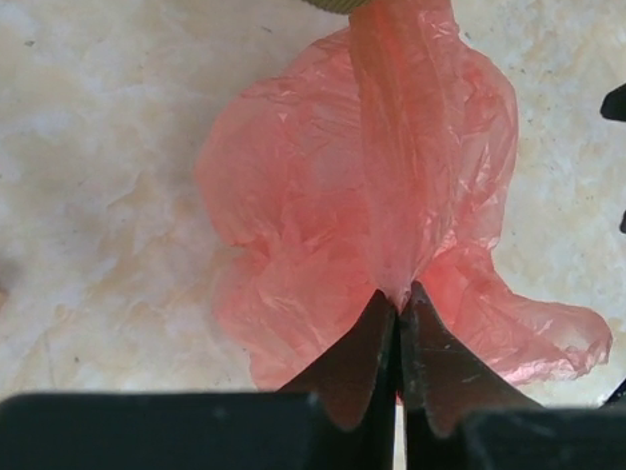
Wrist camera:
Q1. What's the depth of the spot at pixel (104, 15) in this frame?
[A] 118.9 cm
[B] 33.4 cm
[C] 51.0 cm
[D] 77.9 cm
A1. [B] 33.4 cm

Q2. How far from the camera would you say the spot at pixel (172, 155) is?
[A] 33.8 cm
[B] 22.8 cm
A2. [A] 33.8 cm

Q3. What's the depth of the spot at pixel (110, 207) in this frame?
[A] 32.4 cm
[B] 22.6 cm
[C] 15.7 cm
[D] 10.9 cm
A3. [A] 32.4 cm

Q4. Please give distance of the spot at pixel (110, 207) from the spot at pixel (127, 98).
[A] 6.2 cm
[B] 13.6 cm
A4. [A] 6.2 cm

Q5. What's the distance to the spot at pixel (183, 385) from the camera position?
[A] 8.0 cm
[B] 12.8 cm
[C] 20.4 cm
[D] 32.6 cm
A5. [D] 32.6 cm

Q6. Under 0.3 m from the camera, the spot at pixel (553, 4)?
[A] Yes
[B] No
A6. [B] No

